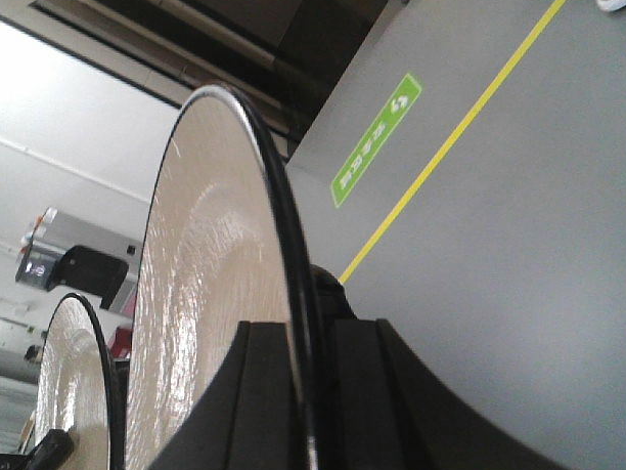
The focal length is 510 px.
> Is it the surface at (516, 88) or the surface at (96, 83) that's farther from the camera?
The surface at (96, 83).
> Which one's nearer, the surface at (510, 323) or the surface at (258, 430)?
The surface at (258, 430).
> Next, the distance between the surface at (96, 83) and the surface at (516, 88). No need to be exact.
16 ft.
